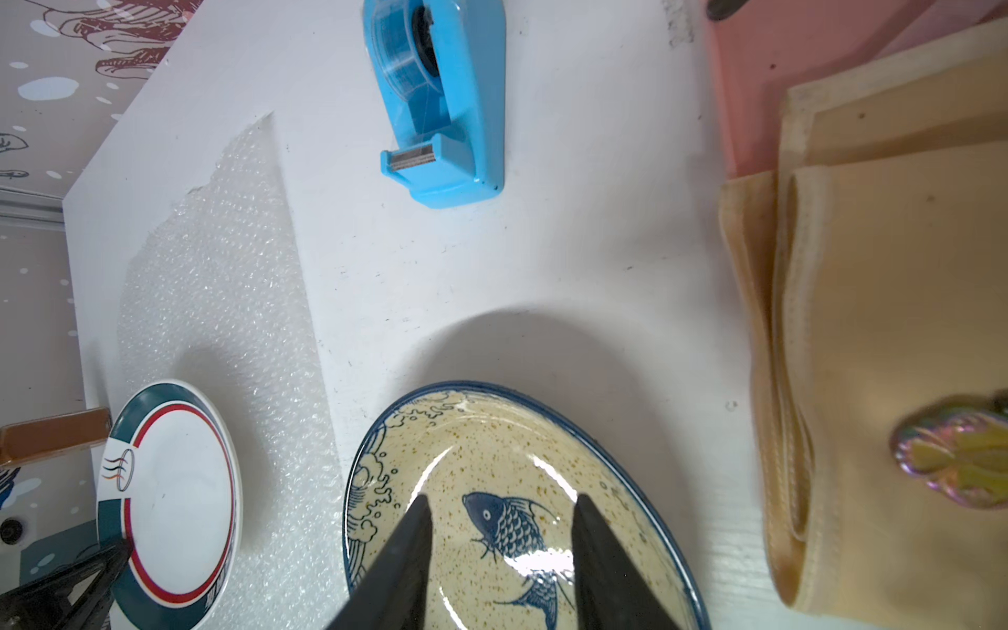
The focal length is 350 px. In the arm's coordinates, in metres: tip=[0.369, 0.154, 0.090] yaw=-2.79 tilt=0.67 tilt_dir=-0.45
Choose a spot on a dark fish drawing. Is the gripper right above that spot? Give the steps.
Dark fish drawing: at (511, 527)
Spot straight below the gripper: (573, 442)
Offset right in the image ~ -0.035 m
Offset up in the image ~ -0.050 m
Image right, in the arm's axes = (cos(yaw), sin(yaw)) = (cos(-2.79), sin(-2.79)) = (-0.939, -0.344)
Image up, in the arm's axes = (-sin(yaw), cos(yaw)) = (0.344, -0.939)
Move = offset right * image right + offset up * image up = -0.035 * (-0.939, -0.344) + (-0.050) * (0.344, -0.939) = (0.016, 0.059) m
Goal = tip + move = (0.369, 0.154) + (0.016, 0.059) = (0.385, 0.213) m
Distance to move = sqrt(0.016**2 + 0.059**2) = 0.061 m
Lined up (within 0.02 m)? 0.061 >= 0.02, so no
